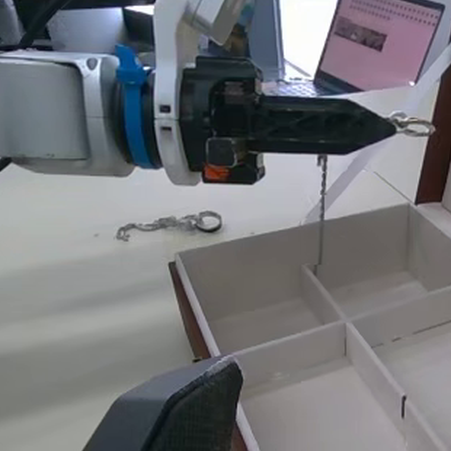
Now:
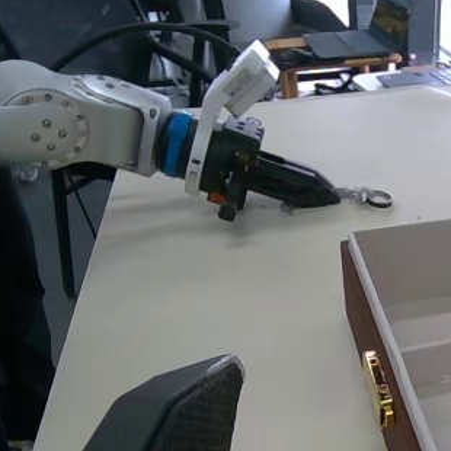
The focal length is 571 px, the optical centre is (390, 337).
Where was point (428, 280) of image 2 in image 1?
[258, 289]
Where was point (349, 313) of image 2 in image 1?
[186, 327]
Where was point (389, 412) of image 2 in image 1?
hidden
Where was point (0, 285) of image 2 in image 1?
out of view
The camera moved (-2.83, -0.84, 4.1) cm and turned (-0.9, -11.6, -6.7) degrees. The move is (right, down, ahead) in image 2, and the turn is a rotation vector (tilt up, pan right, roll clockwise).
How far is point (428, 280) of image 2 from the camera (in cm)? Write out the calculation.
Match in image 1: (258, 289)
Lens distortion: small
Corrected for the turn = (258, 289) rotated by (0.9, 11.6, 6.7) degrees = (382, 273)
Disparity in x = 382 - 428 = -46 px
Pixels from centre = 382 - 390 = -8 px
Depth = (focal length * move right - pixels from centre * move ahead) / disparity = (571 * (-2.83) - (-8) * 4.1) / (-46) = (-1615.93 - (-32.8)) / (-46) = -1583.13 / (-46) = 34.4 cm
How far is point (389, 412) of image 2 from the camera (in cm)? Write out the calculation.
Match in image 1: hidden, so can't triangulate
Estimated depth: about 22.8 cm
